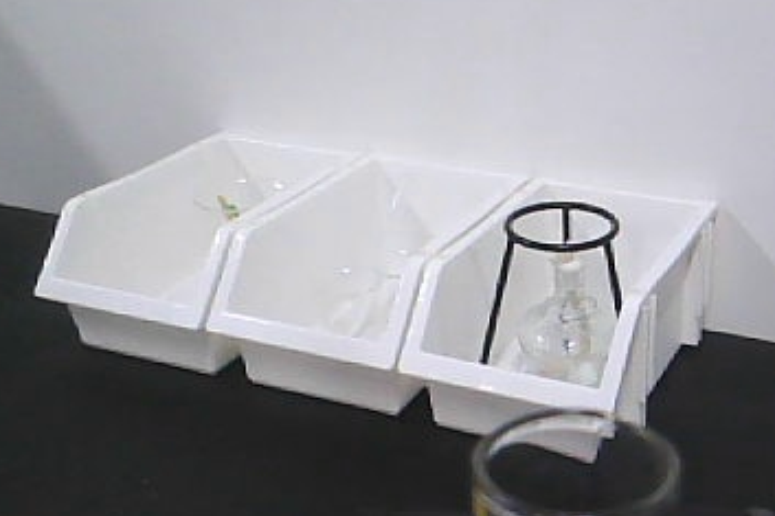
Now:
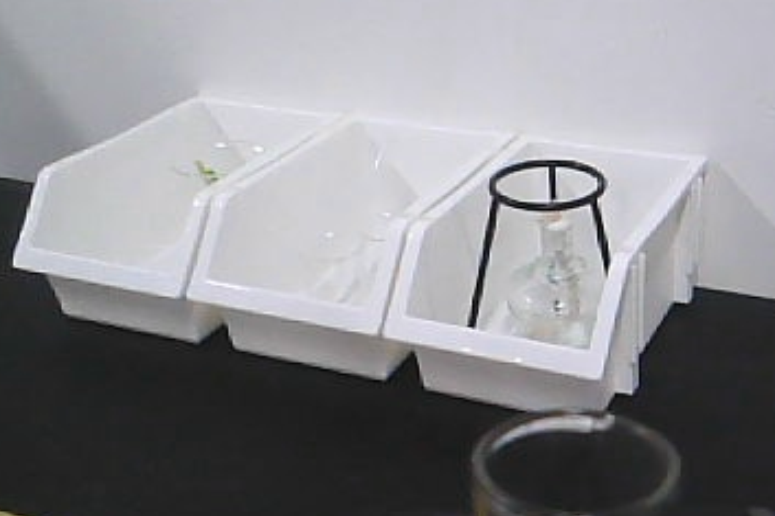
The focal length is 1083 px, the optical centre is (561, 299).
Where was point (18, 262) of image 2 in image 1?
[40, 291]
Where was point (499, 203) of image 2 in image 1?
[514, 242]
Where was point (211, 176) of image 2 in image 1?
[233, 211]
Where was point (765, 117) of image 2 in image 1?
[774, 165]
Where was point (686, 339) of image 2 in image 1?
[693, 381]
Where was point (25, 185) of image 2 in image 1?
[49, 217]
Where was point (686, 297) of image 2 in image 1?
[694, 339]
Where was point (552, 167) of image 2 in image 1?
[565, 209]
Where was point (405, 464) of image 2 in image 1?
[415, 497]
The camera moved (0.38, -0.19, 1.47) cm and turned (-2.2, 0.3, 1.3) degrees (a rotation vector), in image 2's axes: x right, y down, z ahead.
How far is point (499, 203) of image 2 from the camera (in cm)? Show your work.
Match in image 1: (514, 242)
Lens distortion: small
Without the rotation = (514, 242) rotated by (2.2, -0.3, -1.3) degrees = (506, 201)
Disparity in x = 506 - 499 = 7 px, too small to triangulate
Estimated depth ≈ 72.5 cm
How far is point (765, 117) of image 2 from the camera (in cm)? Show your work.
Match in image 1: (774, 165)
Lens distortion: small
Without the rotation = (774, 165) rotated by (2.2, -0.3, -1.3) degrees = (766, 118)
Disparity in x = 766 - 765 = 1 px, too small to triangulate
Estimated depth ≈ 79.4 cm
